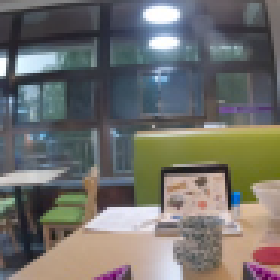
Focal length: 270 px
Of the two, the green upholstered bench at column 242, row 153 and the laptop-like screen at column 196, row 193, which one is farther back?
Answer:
green upholstered bench
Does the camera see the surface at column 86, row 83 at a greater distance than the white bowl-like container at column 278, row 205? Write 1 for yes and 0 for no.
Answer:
1
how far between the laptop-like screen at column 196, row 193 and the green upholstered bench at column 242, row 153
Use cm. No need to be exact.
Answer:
61
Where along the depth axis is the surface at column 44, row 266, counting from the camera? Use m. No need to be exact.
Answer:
0.48
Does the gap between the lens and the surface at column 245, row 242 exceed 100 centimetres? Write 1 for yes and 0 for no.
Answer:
0
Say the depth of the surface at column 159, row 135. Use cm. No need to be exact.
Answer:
149
